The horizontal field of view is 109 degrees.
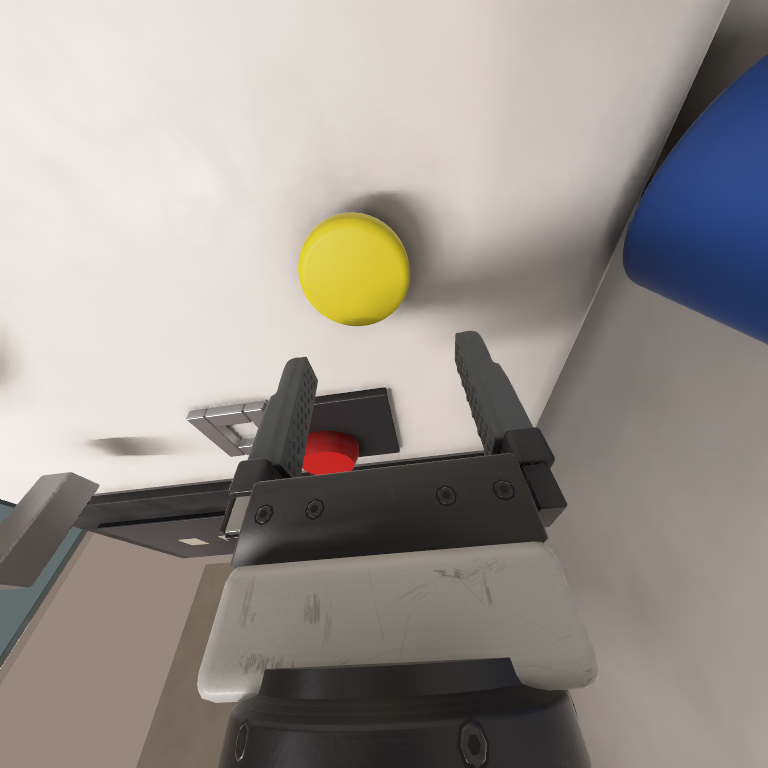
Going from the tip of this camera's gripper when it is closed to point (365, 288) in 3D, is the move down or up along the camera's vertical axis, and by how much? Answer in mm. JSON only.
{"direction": "up", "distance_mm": 33}

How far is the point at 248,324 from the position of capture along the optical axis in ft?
0.585

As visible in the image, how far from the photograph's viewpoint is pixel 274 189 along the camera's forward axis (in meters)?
0.126

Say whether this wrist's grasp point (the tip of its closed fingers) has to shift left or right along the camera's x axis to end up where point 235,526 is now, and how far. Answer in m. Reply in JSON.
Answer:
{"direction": "left", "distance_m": 0.040}

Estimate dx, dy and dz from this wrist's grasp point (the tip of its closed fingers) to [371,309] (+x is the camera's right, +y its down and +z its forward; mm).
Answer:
(-5, -25, 7)

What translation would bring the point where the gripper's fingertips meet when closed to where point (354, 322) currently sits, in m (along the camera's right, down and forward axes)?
(-0.014, -0.020, 0.012)

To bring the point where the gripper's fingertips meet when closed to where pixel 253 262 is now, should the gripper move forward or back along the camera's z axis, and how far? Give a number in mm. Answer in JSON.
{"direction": "forward", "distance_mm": 20}

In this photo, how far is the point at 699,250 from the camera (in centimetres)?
11.3

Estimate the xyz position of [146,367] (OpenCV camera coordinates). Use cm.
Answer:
(-17.6, -1.2, 20.2)

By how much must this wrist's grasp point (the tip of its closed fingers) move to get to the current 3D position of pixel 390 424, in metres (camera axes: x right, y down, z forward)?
(0.007, 0.050, 0.125)

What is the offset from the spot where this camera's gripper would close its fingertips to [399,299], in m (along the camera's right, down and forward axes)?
(0.009, -0.029, 0.004)

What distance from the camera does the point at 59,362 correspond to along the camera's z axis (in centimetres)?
19.5

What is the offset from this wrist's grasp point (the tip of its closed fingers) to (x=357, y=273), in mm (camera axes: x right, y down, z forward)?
(-11, -37, -7)

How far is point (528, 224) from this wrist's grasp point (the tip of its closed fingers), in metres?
0.104

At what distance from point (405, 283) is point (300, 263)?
48 mm

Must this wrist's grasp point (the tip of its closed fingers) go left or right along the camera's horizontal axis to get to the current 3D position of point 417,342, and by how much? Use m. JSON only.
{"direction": "right", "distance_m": 0.025}

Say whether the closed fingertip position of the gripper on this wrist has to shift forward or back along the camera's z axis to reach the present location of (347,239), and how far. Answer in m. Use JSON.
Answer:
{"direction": "back", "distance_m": 0.018}

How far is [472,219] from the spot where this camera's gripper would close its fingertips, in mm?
85

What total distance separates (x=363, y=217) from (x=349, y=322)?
4.8 centimetres

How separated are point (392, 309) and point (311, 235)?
48mm
